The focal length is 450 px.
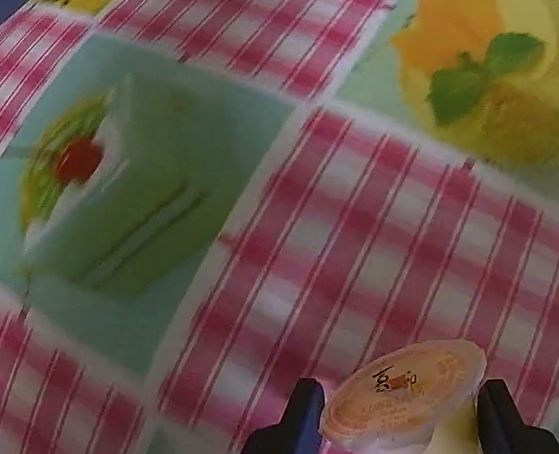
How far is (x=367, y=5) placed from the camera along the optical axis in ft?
0.525

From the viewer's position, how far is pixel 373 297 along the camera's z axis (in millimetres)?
126

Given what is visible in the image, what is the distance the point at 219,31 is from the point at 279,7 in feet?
0.083

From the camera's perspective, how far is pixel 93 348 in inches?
4.94

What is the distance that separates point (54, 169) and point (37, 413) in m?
0.082

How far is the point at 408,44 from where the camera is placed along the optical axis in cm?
15.3

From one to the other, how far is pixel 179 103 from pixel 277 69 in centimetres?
3.7

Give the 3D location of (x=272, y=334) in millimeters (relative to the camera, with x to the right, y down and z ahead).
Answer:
(-3, 30, 124)

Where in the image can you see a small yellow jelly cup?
(410, 418)

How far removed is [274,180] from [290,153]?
11mm

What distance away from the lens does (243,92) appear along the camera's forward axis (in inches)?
5.98

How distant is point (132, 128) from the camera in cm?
15.0

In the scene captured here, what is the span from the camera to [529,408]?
11.0 cm

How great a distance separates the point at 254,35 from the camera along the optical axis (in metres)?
0.160

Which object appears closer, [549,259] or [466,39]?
[549,259]

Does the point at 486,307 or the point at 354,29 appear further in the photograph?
the point at 354,29

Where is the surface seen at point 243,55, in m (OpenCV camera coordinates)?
(-0.016, -0.064, 0.157)
